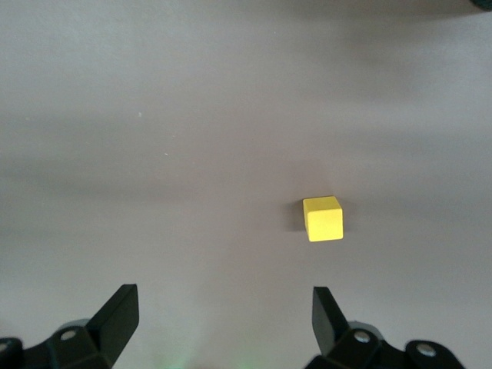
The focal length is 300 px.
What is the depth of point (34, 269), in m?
0.54
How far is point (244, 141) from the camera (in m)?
0.44
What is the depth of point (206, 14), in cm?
37.9
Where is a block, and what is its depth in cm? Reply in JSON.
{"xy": [324, 214], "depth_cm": 42.3}
